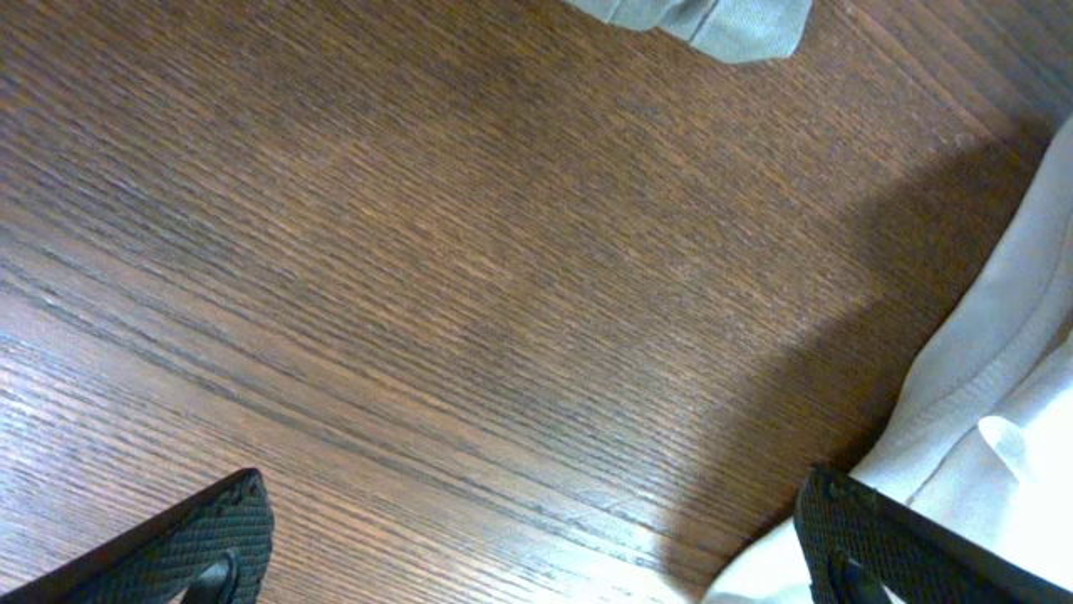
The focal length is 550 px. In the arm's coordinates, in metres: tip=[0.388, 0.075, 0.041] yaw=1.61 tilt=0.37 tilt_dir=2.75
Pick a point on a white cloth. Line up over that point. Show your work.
White cloth: at (966, 458)
Spot straight below the gripper: (502, 404)
Error right in the image ≈ 0.144 m
Error up in the image ≈ -0.021 m
Image right, in the arm's axes = (cos(yaw), sin(yaw)) = (cos(1.61), sin(1.61)) = (-0.039, 0.999)
Image up, in the arm's axes = (-sin(yaw), cos(yaw)) = (-0.999, -0.039)
Move = error right × image right + error up × image up = 0.144 × (-0.039, 0.999) + (-0.021) × (-0.999, -0.039) = (0.015, 0.145) m
New position = tip + move = (0.388, 0.075) + (0.015, 0.145) = (0.403, 0.220) m
Length of the move = √(0.015² + 0.145²) = 0.146 m
Lined up before moving (within 0.02 m)? 0.146 ≥ 0.02, so no
